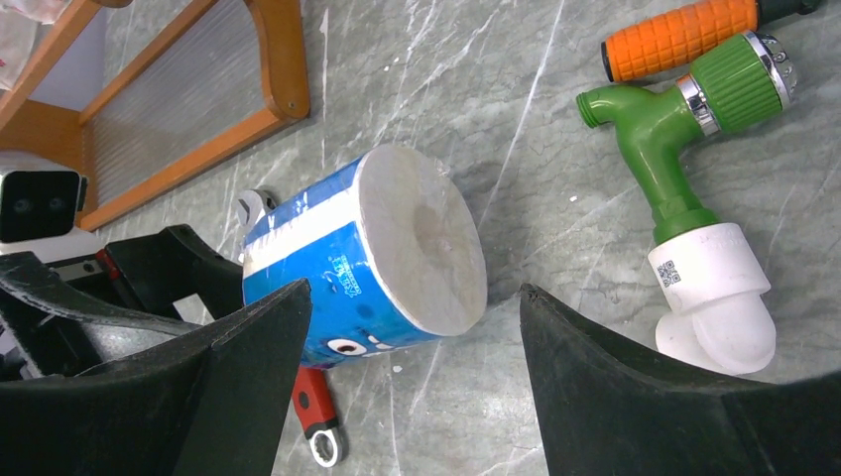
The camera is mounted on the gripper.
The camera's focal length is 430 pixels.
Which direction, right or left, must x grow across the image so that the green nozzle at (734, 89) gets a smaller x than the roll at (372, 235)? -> left
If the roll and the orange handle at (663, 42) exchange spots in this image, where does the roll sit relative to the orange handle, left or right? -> right
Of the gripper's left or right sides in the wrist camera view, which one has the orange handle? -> right
